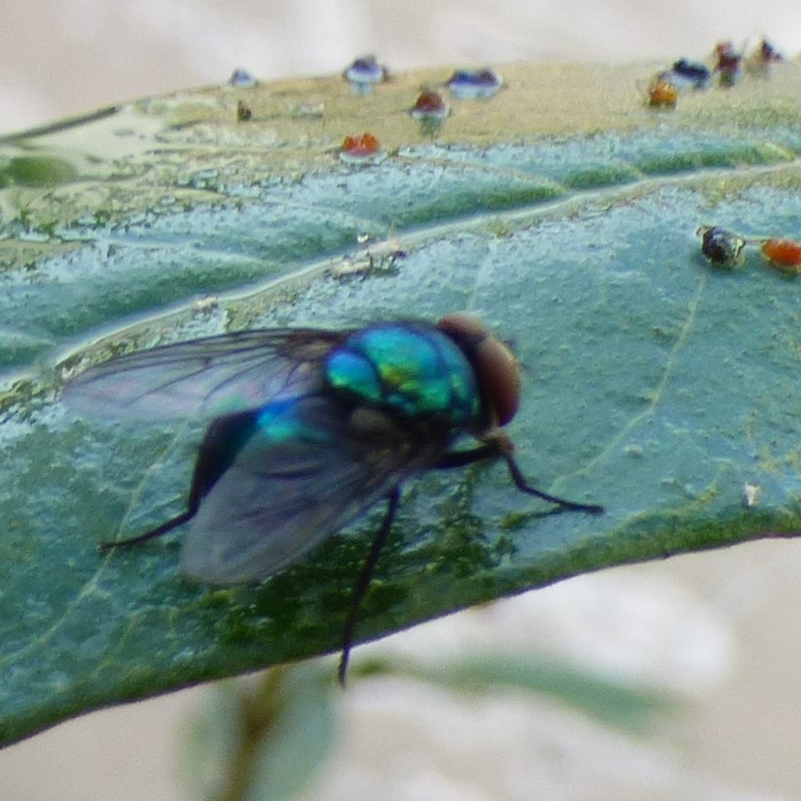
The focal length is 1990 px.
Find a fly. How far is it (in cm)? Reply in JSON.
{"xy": [312, 433], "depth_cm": 4.7}
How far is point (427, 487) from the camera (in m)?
0.048
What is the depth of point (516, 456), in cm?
4.5
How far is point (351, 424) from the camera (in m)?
0.047
